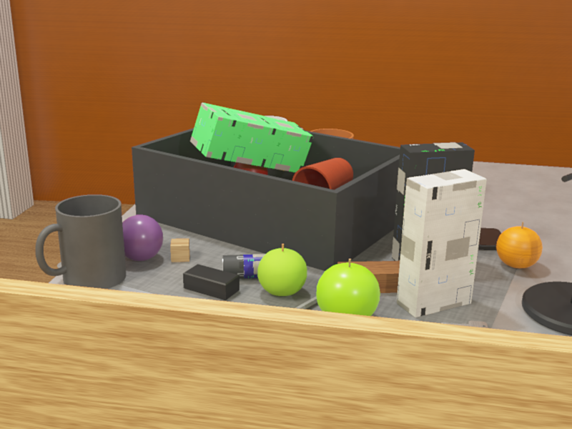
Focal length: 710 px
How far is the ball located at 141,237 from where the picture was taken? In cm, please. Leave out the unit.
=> 99.3
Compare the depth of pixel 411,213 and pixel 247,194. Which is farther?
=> pixel 247,194
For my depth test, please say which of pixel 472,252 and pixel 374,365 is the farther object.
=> pixel 472,252
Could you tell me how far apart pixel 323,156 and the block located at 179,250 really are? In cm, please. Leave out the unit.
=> 35.3
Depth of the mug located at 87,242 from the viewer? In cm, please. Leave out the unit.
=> 91.5
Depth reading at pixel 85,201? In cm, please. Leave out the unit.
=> 97.8
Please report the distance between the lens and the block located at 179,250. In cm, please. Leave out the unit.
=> 102.3
